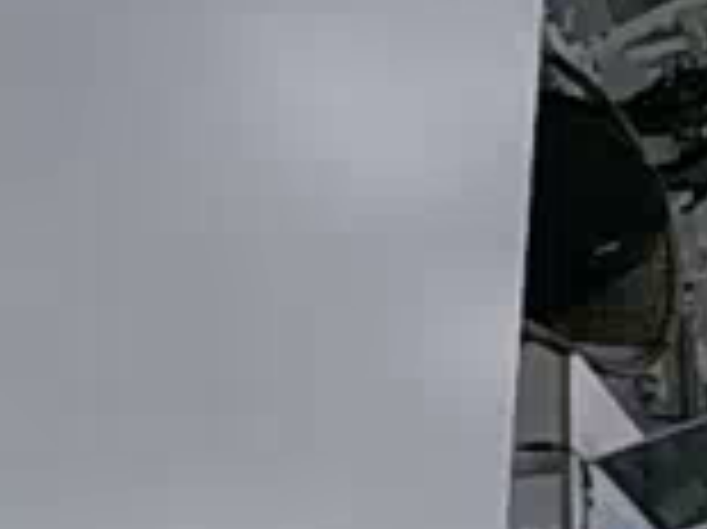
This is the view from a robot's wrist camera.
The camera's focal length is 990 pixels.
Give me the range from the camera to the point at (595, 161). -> Approx. 1.560 m
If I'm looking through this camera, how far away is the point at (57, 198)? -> Approx. 0.330 m
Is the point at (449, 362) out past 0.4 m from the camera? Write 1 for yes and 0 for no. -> 1
